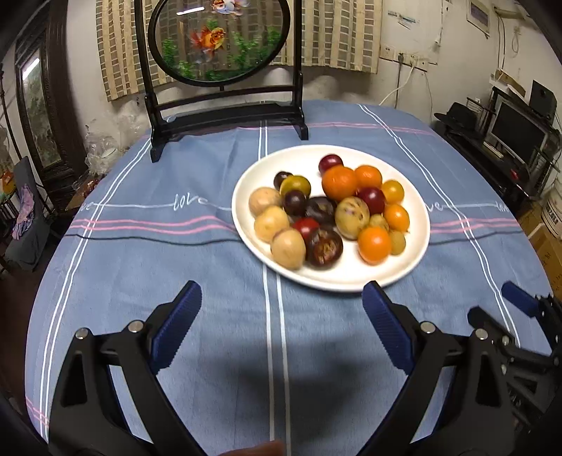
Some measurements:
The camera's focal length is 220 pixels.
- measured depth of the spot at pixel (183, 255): 0.238 m
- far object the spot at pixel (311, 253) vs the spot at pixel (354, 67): The spot at pixel (354, 67)
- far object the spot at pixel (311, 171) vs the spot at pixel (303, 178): The spot at pixel (311, 171)
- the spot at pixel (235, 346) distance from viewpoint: 0.172 m
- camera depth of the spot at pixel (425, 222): 0.229 m
